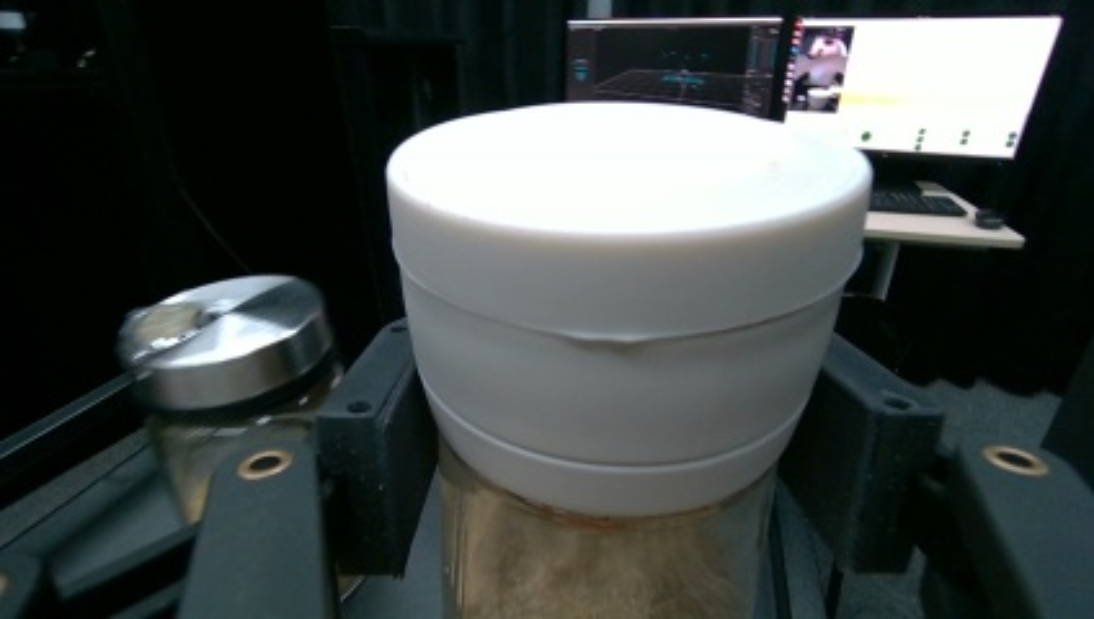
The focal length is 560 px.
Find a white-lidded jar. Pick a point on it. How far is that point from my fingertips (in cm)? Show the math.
Where the fingertips would meet: at (590, 341), depth ≈ 11.2 cm
White-lidded jar: at (628, 235), depth ≈ 5.1 cm
Forward = object depth − fingertip depth = 5.1 − 11.2 = -6.1 cm
Right of the fingertips ≈ -0.1 cm
Down from the fingertips ≈ -1.3 cm
Straight-line distance = √(forward² + right² + down²) = √((-6.1)² + (-0.1)² + (-1.3)²) = 6.2 cm
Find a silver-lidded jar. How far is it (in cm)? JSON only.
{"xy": [225, 352], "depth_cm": 20.8}
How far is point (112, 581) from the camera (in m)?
0.060
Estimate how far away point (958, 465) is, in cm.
6.5
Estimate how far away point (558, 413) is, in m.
0.061
